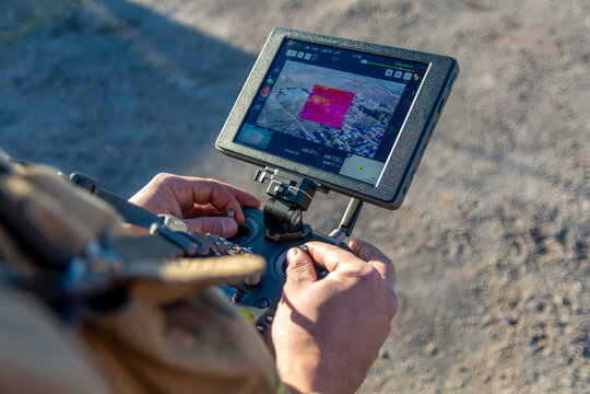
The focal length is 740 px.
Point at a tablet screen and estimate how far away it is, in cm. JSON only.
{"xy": [332, 108], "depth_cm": 71.3}
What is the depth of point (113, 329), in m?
0.407
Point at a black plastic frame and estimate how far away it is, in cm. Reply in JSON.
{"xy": [405, 139], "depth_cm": 67.1}
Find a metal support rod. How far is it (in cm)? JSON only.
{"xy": [351, 216], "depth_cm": 75.1}
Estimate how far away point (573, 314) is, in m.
0.959
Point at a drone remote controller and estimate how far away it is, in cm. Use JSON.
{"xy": [327, 139], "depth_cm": 70.8}
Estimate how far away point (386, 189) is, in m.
0.671
